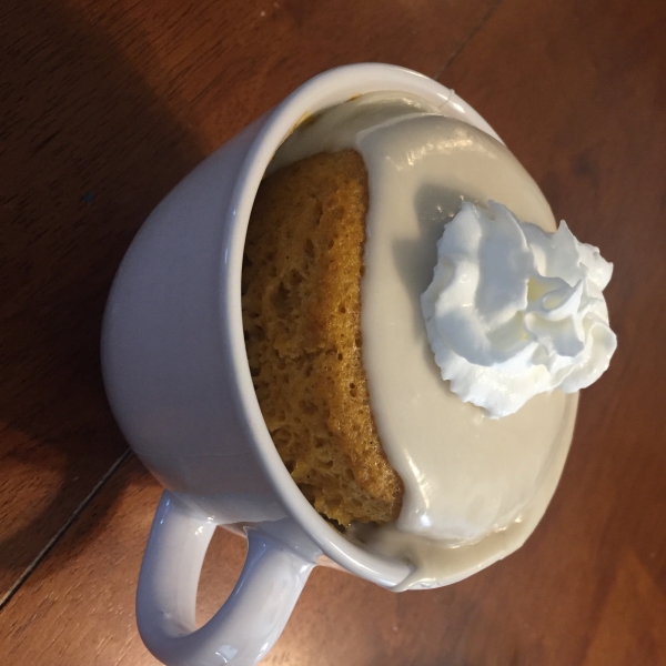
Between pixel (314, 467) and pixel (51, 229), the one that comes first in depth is pixel (314, 467).
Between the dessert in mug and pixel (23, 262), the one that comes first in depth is the dessert in mug.
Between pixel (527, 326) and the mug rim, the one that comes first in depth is the mug rim.
